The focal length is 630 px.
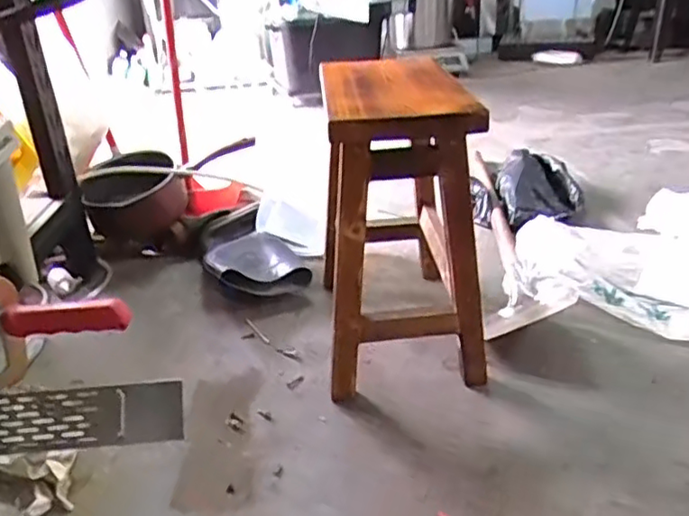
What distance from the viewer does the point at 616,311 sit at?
3.541 feet

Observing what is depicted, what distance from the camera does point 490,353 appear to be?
100.6cm

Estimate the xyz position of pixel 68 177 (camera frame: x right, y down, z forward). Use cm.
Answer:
(-54.6, -15.9, 124.6)

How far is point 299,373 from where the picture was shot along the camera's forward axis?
1.014 meters

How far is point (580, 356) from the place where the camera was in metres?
0.982

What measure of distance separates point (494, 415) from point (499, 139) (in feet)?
4.311

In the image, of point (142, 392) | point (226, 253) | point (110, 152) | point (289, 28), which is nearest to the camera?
point (142, 392)

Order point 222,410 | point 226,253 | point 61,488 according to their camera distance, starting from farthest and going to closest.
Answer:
point 226,253, point 222,410, point 61,488

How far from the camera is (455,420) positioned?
89.1cm

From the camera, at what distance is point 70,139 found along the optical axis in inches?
53.00

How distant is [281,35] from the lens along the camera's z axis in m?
2.410

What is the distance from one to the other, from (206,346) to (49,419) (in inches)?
18.18

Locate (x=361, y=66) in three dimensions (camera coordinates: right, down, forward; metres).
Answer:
(0.026, -0.298, 0.981)

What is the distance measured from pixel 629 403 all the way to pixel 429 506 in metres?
0.336

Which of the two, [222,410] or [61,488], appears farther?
[222,410]

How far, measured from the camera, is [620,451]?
0.794 m

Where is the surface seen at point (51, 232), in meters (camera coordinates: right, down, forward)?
(-0.606, -0.053, 1.308)

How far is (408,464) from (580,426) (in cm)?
23.5

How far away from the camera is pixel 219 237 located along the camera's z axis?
1.367 m

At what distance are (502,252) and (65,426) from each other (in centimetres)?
89.6

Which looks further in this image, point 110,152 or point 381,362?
point 110,152

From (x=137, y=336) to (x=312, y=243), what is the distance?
1.417ft
